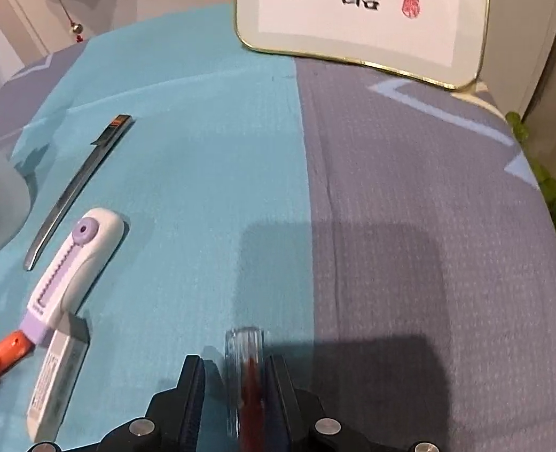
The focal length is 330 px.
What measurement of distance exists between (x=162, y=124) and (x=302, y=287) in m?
0.15

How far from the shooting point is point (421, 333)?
124 mm

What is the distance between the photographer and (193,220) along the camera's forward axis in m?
0.16

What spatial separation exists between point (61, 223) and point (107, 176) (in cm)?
4.1

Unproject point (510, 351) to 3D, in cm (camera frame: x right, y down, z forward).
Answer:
(10.8, 5.0, 11.4)

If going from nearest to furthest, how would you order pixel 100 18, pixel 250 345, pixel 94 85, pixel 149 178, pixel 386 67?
pixel 250 345 → pixel 149 178 → pixel 386 67 → pixel 94 85 → pixel 100 18

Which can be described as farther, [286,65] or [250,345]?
[286,65]

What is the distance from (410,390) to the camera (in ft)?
0.36

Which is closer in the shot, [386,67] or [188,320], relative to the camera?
[188,320]

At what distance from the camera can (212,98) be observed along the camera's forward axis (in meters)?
0.22

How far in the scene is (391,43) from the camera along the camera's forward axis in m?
0.21

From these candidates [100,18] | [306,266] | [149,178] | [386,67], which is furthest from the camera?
[100,18]

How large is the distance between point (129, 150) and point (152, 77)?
0.09 meters

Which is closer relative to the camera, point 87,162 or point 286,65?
point 87,162

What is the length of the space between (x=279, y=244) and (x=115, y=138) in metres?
0.14

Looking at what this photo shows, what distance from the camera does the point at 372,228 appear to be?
0.15 meters

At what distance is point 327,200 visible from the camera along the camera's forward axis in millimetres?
162

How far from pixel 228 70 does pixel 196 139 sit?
8.0 cm

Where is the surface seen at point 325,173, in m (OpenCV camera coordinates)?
(0.025, -0.028, 0.171)

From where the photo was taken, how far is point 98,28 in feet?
1.67

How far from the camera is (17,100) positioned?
28.8 centimetres

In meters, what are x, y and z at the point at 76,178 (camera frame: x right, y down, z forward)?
(-0.128, -0.035, 0.183)
